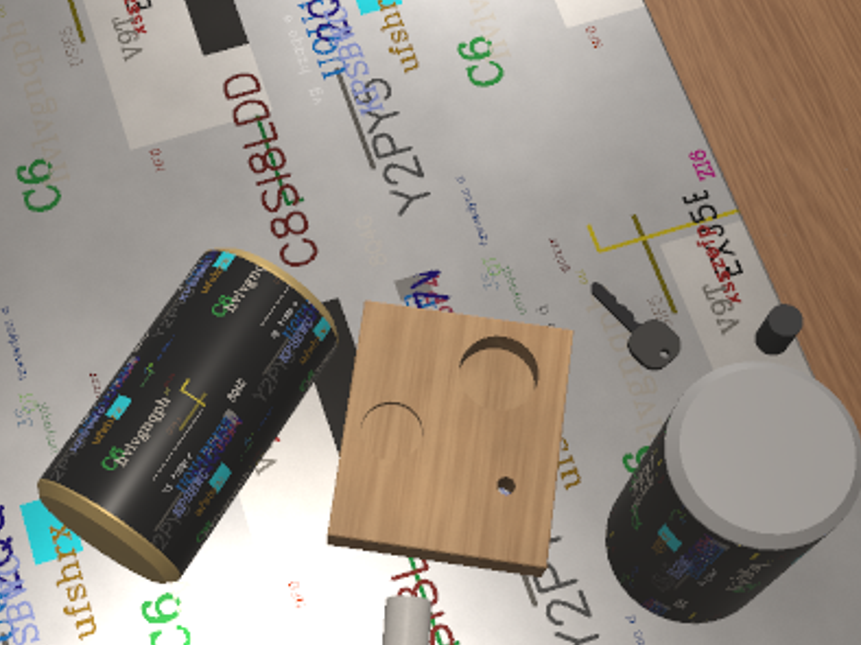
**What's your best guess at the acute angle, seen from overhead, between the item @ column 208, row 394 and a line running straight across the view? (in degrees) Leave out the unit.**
59

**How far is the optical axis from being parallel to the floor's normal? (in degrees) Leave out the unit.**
24

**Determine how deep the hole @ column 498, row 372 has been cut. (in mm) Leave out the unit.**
14

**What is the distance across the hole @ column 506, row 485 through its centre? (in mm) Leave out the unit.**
8

